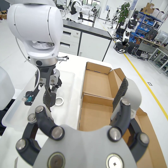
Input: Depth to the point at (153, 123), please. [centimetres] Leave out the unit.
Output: 126.7
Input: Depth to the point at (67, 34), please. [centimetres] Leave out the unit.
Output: 91.5
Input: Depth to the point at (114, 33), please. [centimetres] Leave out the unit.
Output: 419.1
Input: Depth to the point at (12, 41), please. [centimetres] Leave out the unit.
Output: 227.5
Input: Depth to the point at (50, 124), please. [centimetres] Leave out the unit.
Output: 6.8
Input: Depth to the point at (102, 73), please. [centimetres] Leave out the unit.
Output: 65.5
